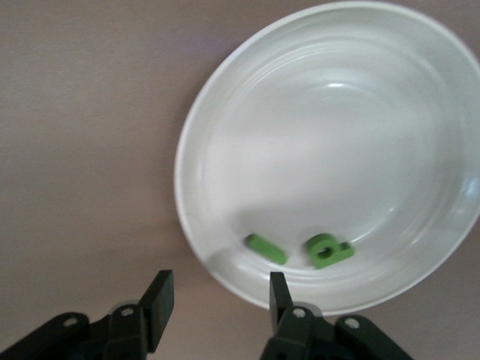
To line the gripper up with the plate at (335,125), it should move 7.2 cm to the right and 9.2 cm up.
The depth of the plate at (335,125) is 18.7 cm.
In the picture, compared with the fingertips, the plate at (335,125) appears higher.
